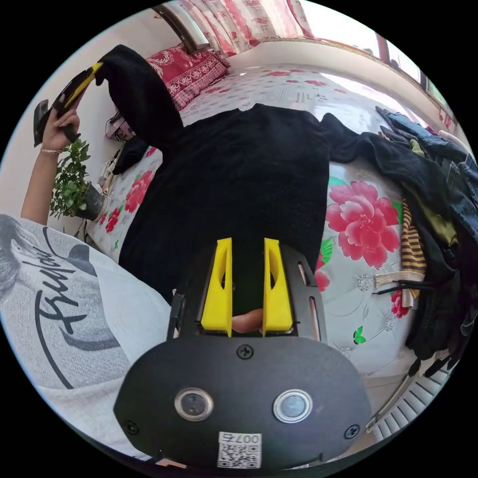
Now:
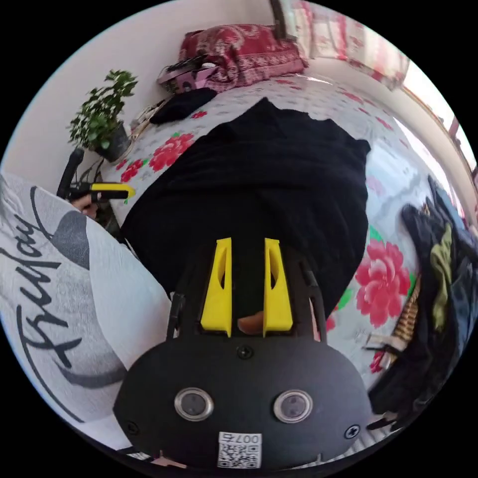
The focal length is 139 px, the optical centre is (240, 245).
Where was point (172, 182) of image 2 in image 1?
[144, 216]
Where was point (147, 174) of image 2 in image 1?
[125, 217]
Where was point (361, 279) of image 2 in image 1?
[336, 226]
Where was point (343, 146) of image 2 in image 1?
[276, 120]
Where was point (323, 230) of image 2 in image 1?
[276, 198]
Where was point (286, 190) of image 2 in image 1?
[232, 181]
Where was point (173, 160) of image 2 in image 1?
[142, 197]
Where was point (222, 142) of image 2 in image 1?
[173, 166]
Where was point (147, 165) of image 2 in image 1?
[124, 210]
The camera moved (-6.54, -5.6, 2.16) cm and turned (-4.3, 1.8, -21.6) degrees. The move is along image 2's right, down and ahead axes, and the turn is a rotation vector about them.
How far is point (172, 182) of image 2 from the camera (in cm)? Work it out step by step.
Match in image 1: (144, 216)
Lens distortion: too large to triangulate
Depth ~ 33.3 cm
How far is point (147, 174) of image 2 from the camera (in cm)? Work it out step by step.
Match in image 1: (125, 217)
Lens distortion: too large to triangulate
Depth ~ 40.6 cm
